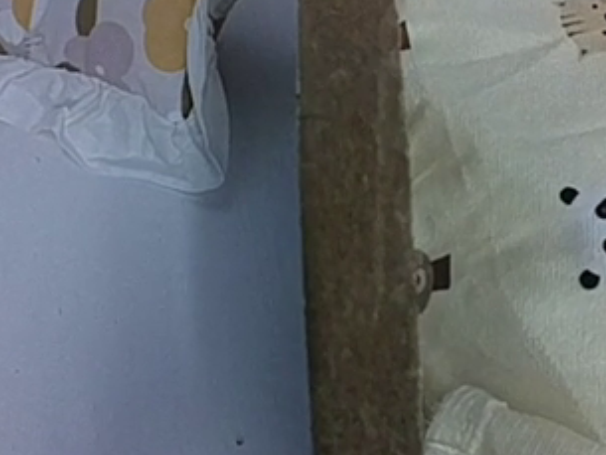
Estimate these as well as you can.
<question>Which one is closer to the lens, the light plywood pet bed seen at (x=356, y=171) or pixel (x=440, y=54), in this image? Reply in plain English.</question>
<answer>I'd say the light plywood pet bed seen at (x=356, y=171).</answer>
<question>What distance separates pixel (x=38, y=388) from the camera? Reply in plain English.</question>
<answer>It's roughly 33.4 centimetres from the lens.</answer>
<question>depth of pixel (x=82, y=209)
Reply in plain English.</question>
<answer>It's about 39.0 centimetres away.</answer>
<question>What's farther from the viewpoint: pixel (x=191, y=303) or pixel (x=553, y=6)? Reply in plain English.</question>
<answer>I think pixel (x=191, y=303).</answer>
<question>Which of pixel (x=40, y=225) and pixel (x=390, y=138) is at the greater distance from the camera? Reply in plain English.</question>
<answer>Pixel (x=40, y=225) is further away.</answer>
